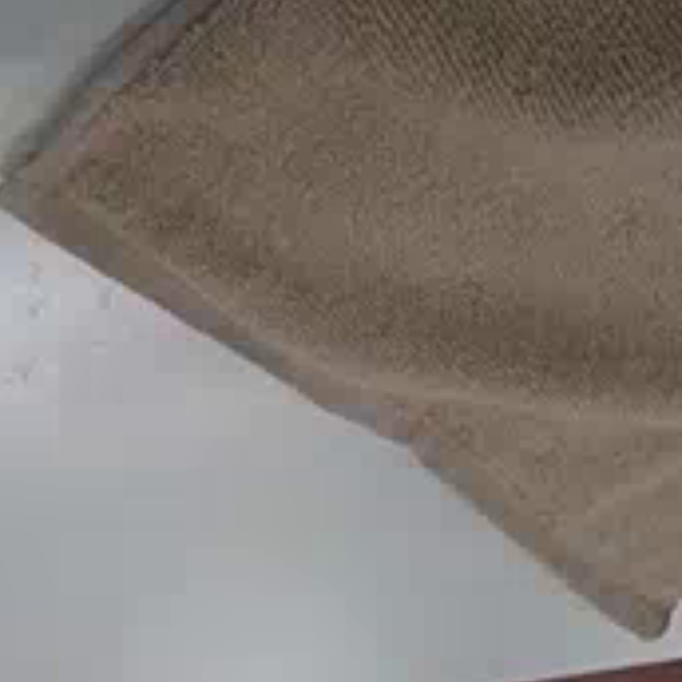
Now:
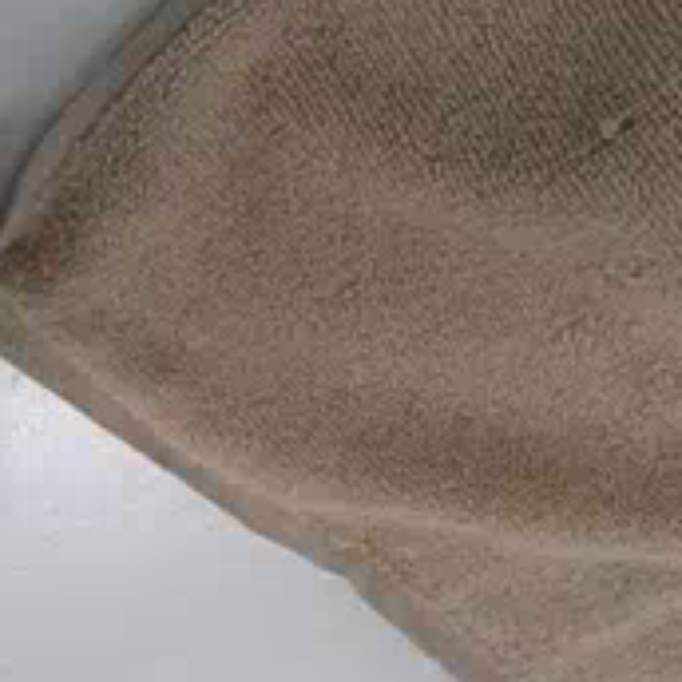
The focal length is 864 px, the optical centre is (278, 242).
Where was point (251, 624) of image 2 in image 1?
[323, 491]
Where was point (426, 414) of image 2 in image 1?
[491, 305]
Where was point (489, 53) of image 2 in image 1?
out of view
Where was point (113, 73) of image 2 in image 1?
[215, 8]
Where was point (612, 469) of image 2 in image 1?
[654, 347]
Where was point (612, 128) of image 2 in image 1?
out of view
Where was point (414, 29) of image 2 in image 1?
out of view
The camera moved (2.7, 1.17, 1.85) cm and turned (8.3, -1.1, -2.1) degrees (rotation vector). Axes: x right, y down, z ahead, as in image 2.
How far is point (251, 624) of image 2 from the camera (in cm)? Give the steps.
Same point in image 1: (323, 491)
Lens distortion: small
With the camera's turn undone = (323, 491) rotated by (-8.3, 1.1, 2.1) degrees = (331, 636)
Parallax in x = 331 - 251 = 80 px
Pixels from centre = 331 - 278 = 53 px
Depth = (focal length × move right - pixels from centre × move ahead) / parallax = (864 × 2.7 - 53 × 1.85) / 80 = (2332.8 - 98.05) / 80 = 2234.75 / 80 = 27.9 cm
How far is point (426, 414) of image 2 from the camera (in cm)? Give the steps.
Same point in image 1: (491, 305)
Lens distortion: small
With the camera's turn undone = (491, 305) rotated by (-8.3, 1.1, 2.1) degrees = (509, 442)
Parallax in x = 509 - 426 = 83 px
Pixels from centre = 509 - 278 = 231 px
Depth = (focal length × move right - pixels from centre × move ahead) / parallax = (864 × 2.7 - 231 × 1.85) / 83 = (2332.8 - 427.35) / 83 = 1905.45 / 83 = 23.0 cm
